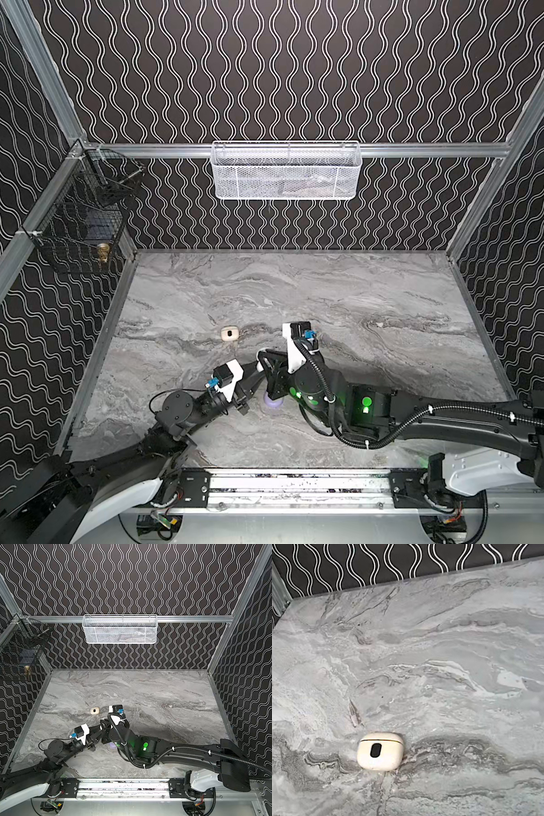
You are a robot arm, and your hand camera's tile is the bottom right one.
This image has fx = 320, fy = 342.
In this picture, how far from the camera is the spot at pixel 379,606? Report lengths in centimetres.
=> 63.2 cm, roughly.
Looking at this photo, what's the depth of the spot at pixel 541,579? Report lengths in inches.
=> The camera is 22.0 in from the spot at pixel 541,579.
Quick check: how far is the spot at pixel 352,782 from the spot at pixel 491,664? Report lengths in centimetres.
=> They're about 22.1 cm apart.
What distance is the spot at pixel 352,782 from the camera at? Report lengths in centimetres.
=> Its depth is about 39.0 cm.
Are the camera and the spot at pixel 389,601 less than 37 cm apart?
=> No
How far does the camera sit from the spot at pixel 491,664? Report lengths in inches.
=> The depth is 18.6 in.
